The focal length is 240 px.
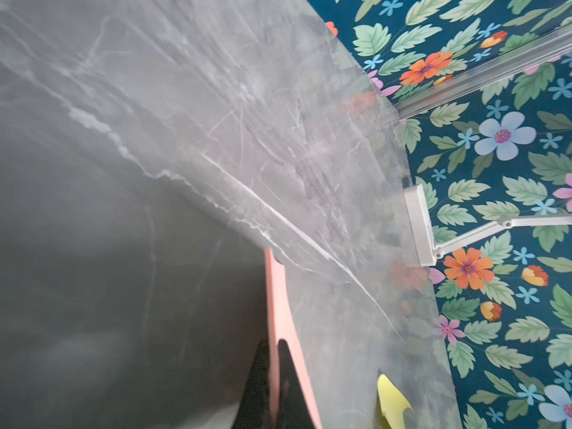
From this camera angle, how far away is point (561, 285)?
1.566 ft

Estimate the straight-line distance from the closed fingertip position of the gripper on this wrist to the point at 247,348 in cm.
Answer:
2.3

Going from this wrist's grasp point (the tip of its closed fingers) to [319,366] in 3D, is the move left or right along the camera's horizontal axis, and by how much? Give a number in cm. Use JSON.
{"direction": "right", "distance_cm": 2.5}

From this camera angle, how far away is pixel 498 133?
1.681 ft

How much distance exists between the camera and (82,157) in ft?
0.243

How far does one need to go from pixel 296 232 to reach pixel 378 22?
1.113 ft

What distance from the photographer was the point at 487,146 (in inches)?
20.61

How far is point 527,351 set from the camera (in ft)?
1.669

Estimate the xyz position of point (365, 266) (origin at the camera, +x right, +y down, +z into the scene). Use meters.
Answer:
(0.080, 0.050, 0.245)

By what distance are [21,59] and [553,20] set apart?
2.230 ft

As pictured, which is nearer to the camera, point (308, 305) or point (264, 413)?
point (264, 413)

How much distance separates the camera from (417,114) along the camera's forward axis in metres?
0.585

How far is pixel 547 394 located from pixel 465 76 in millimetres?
619

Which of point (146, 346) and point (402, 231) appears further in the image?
point (402, 231)

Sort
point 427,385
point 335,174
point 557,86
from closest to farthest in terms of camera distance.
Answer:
point 335,174 → point 427,385 → point 557,86

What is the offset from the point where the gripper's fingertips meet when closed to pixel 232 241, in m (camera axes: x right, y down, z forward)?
(-0.023, -0.039, 0.021)

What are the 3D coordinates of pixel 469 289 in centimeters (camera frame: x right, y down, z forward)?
(41.5, 15.9, 55.6)

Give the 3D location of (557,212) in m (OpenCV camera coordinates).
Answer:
(0.512, -0.003, 0.472)

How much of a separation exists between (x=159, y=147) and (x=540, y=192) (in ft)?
2.197

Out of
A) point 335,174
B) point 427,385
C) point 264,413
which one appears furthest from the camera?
point 427,385

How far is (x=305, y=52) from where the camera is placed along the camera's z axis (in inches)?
8.85

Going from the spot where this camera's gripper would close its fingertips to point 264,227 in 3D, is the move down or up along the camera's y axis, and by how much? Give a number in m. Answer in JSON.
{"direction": "up", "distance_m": 0.044}

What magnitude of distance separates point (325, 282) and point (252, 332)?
0.254 feet

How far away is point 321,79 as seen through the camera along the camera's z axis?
24.3 centimetres

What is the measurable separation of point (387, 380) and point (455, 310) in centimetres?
45.6

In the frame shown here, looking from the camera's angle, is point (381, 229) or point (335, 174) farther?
point (381, 229)

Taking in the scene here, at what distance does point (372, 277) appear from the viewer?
25.6cm
